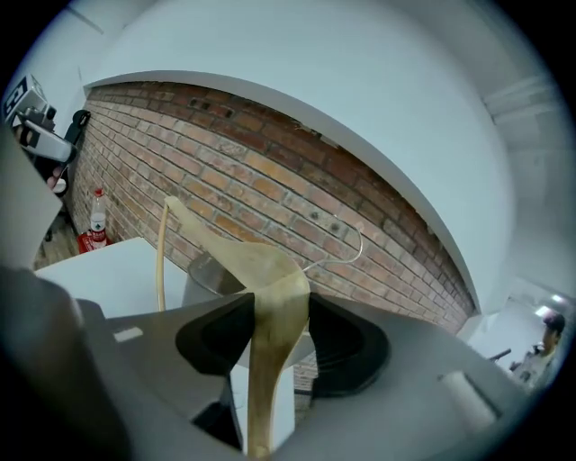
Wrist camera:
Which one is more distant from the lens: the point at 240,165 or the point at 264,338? the point at 240,165
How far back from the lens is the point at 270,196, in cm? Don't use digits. forty-four centimetres
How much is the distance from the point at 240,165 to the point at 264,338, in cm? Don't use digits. forty-seven centimetres
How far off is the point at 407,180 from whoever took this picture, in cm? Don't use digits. thirty centimetres
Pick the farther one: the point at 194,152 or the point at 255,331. the point at 194,152
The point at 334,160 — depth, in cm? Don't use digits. forty-two centimetres
